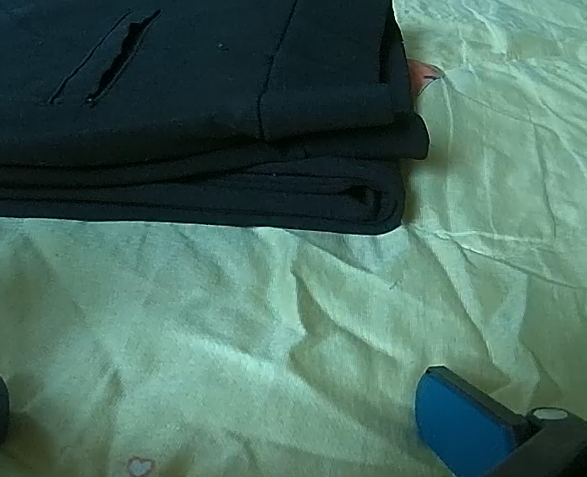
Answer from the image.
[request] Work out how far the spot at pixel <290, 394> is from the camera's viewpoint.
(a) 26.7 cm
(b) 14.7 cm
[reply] (b)
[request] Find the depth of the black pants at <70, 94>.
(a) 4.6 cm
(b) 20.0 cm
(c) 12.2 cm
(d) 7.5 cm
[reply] (b)
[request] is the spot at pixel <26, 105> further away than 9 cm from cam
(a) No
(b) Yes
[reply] (b)
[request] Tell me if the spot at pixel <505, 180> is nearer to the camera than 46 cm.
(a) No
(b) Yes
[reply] (b)
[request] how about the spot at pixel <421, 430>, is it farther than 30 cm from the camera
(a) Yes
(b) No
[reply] (b)
